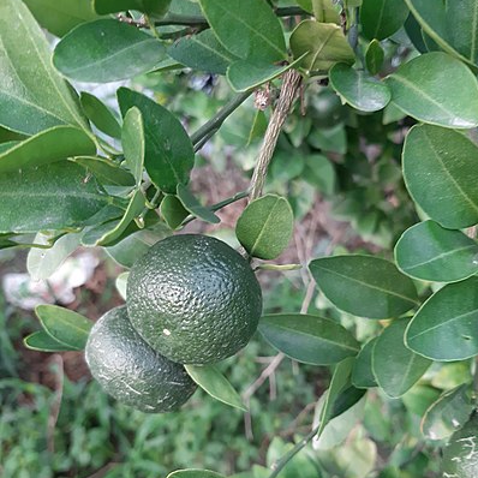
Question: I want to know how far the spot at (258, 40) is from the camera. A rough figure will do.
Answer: Roughly 39 cm from the viewpoint.

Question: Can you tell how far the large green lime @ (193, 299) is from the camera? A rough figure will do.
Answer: It's about 41 cm away.

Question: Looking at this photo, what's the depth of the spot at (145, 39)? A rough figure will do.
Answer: Its depth is about 38 cm.

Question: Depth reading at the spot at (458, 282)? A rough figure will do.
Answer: About 44 cm.

